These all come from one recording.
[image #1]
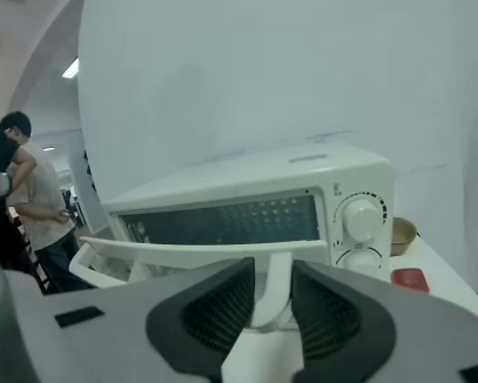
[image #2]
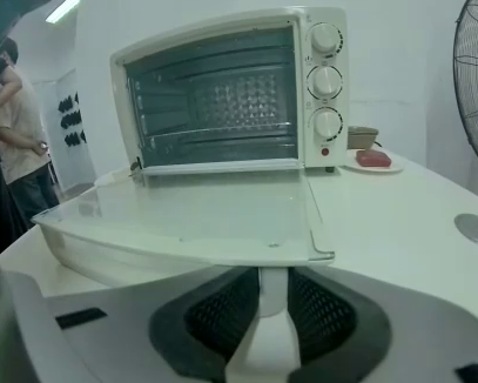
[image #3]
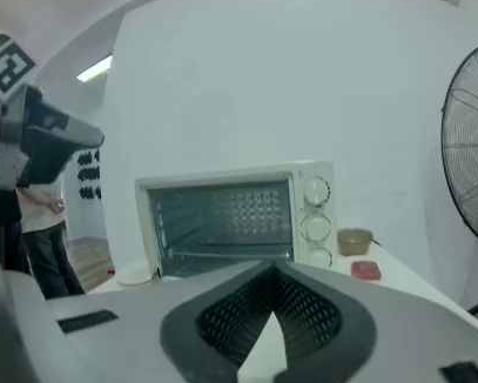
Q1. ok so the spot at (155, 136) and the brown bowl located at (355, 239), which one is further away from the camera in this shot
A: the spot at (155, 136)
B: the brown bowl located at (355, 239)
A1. A

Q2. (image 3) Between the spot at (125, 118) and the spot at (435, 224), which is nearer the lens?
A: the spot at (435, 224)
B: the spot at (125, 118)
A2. A

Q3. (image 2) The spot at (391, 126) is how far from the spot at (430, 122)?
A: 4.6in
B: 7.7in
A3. B

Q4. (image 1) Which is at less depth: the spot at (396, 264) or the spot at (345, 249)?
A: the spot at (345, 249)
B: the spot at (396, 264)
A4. A

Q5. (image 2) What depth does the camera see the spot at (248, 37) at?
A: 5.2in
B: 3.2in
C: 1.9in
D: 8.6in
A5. D

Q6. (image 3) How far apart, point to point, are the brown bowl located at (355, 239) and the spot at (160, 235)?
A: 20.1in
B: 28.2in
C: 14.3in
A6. A

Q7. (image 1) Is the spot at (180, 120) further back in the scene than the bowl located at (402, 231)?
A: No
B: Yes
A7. B

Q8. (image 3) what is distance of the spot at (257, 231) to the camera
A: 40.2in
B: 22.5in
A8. B

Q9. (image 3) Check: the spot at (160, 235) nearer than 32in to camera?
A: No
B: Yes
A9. B

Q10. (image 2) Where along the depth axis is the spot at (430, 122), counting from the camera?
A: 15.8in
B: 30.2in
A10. A

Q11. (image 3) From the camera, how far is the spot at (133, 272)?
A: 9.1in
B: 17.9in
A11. B

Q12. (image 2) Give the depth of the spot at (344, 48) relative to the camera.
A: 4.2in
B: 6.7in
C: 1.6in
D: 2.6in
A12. B

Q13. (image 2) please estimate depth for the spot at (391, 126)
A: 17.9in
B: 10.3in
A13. A

